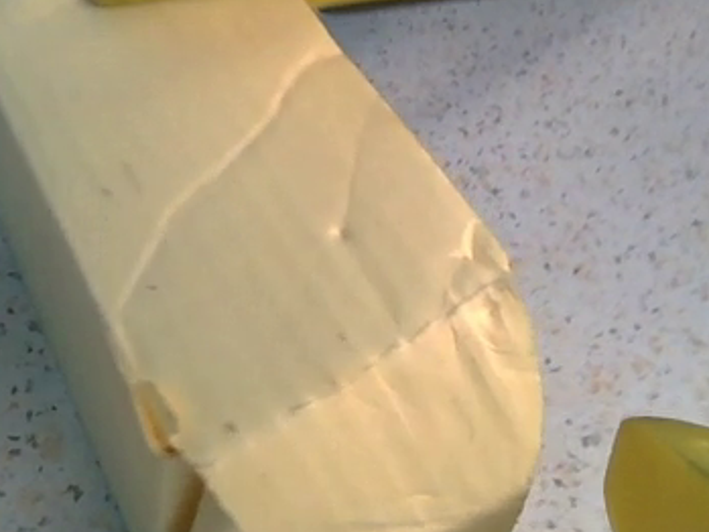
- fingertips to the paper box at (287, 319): 2.1 centimetres
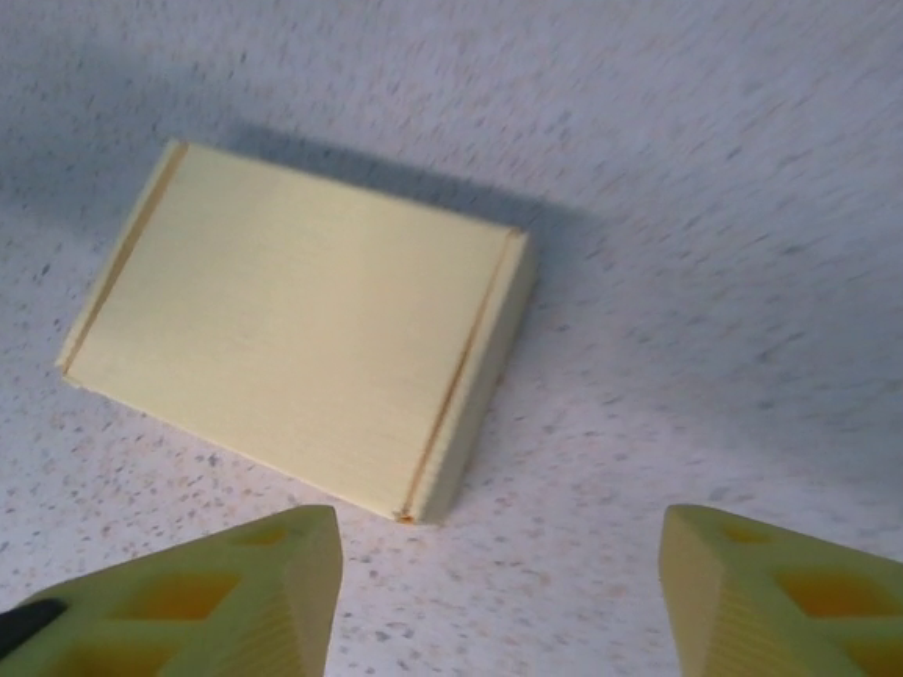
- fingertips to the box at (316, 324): 13.6 centimetres
